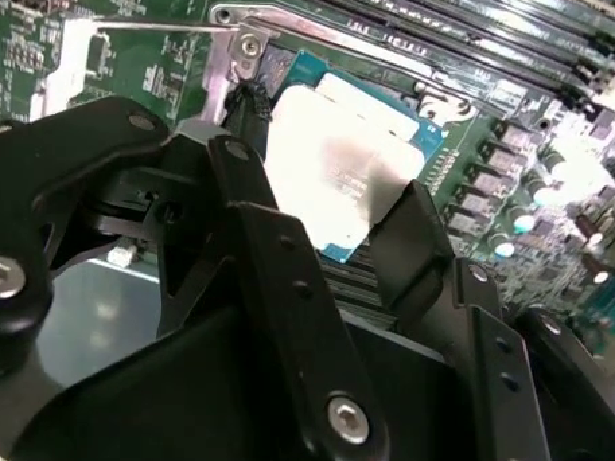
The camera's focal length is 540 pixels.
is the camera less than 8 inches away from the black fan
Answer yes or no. I can't tell, because I don't see any black fan.
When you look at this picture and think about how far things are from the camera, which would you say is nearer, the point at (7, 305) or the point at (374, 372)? the point at (7, 305)
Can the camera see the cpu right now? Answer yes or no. yes
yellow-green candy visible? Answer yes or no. no
